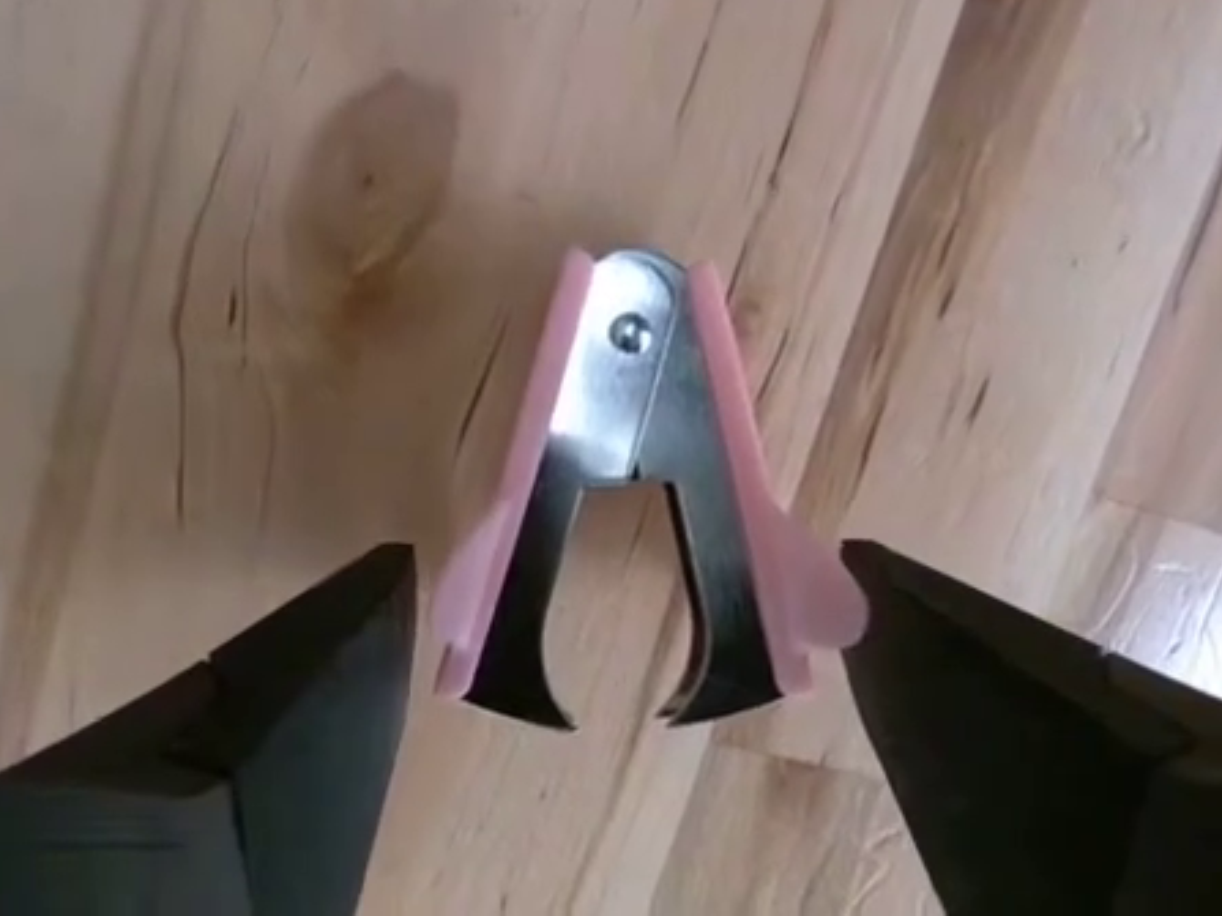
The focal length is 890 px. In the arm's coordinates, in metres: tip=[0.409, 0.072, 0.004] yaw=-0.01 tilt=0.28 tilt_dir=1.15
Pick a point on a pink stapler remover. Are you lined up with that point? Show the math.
Pink stapler remover: pixel (638, 406)
Where the gripper would land: (620, 556)
Offset right in the image ≈ -0.001 m
Offset up in the image ≈ 0.022 m
Image right, in the arm's axes = (cos(yaw), sin(yaw)) = (cos(-0.01), sin(-0.01)) = (1.000, -0.010)
Image up, in the arm's axes = (-sin(yaw), cos(yaw)) = (0.010, 1.000)
Move = offset right × image right + offset up × image up = -0.001 × (1.000, -0.010) + 0.022 × (0.010, 1.000) = (-0.001, 0.022) m
Target = tip + move = (0.409, 0.072) + (-0.001, 0.022) = (0.408, 0.094) m
Distance to move = √((-0.001)² + 0.022²) = 0.022 m
Lined up (within 0.02 m)? 0.022 ≥ 0.02, so no
